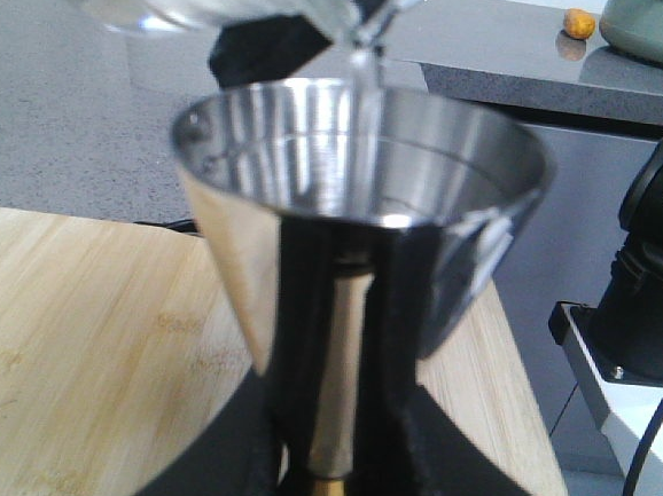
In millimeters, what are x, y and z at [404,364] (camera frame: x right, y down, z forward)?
(11, 17, 82)

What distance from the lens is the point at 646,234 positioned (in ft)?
1.272

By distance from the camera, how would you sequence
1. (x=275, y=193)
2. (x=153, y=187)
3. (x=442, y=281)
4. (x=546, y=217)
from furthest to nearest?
(x=546, y=217) > (x=153, y=187) > (x=275, y=193) > (x=442, y=281)

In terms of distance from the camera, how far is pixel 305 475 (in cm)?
9.8

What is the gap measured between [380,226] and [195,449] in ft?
0.133

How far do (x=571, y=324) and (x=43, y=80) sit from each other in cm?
49.9

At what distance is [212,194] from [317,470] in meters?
0.053

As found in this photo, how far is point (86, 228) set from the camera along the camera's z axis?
0.295 metres

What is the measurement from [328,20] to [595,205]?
2.763 feet

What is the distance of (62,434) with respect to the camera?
0.196 m

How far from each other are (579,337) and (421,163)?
38.7cm

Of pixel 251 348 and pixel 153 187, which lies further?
pixel 153 187

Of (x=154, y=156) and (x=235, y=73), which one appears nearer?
(x=235, y=73)

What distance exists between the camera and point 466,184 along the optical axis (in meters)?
0.113

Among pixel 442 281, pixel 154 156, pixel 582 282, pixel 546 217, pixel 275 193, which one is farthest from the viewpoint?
pixel 582 282

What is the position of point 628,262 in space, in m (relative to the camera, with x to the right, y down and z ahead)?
(0.208, 0.010, 0.401)

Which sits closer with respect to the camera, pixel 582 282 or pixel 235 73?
pixel 235 73

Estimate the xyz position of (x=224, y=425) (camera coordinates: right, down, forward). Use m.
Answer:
(-0.016, 0.026, 0.085)

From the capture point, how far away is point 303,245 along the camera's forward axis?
2.55 inches

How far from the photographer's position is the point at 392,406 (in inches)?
3.48

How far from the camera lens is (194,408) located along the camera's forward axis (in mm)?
211

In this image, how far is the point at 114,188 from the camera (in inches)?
14.49

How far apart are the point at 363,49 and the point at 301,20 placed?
0.011 meters
